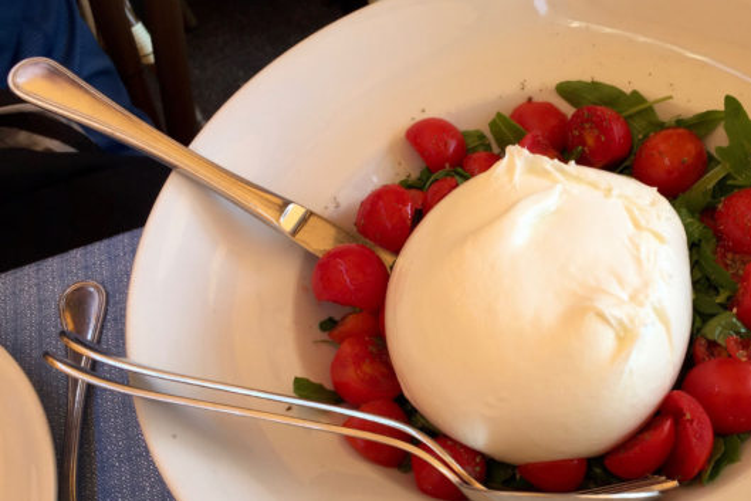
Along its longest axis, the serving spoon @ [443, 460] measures 19 centimeters.
